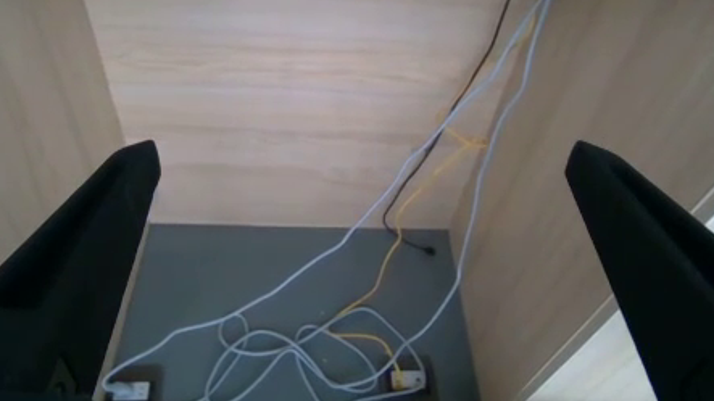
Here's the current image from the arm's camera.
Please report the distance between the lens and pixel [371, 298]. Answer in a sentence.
The image puts pixel [371, 298] at a depth of 1.216 m.
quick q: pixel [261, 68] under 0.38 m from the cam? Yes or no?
no
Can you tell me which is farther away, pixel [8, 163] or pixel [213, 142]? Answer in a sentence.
Between pixel [213, 142] and pixel [8, 163], the one that lies farther from the camera is pixel [213, 142].
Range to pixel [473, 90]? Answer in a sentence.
Judging by eye, pixel [473, 90] is 1.005 m from the camera.
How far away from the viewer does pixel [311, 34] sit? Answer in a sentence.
The image puts pixel [311, 34] at a depth of 0.906 m.
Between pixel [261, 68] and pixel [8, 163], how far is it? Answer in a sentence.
In the real scene, pixel [8, 163] and pixel [261, 68] are separated by 0.445 m, point to point.
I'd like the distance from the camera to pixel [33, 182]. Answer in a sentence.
Looking through the camera, pixel [33, 182] is about 0.703 m away.
